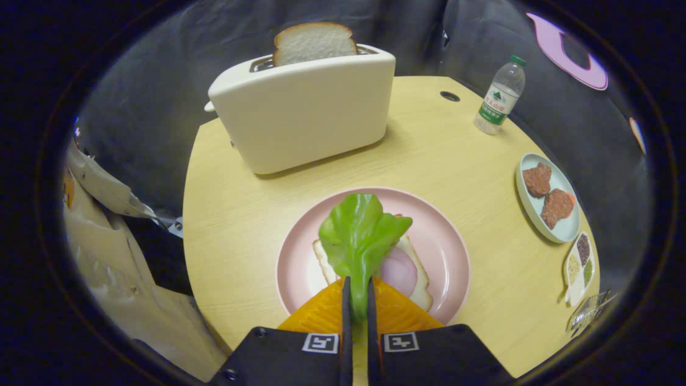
Question: Give me the range from the camera to the white toaster at (308, 112). Give it in m. Answer in JSON.
Answer: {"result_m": 0.199}

Question: So how far away from us is the pink plate at (442, 231) in this picture (m)? Answer in JSON.
Answer: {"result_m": 0.200}

Question: closer to camera: the spot at (313, 164) or the spot at (466, 293)? Answer in JSON.
Answer: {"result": "spot at (466, 293)"}

Question: Given the spot at (224, 128) and the spot at (233, 259), return the one closer to the camera. Answer in JSON.
Answer: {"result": "spot at (233, 259)"}

Question: If you measured straight from the white toaster at (308, 112) to the spot at (466, 264) with a ruler, what would you get (m)? Answer in JSON.
Answer: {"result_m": 0.252}

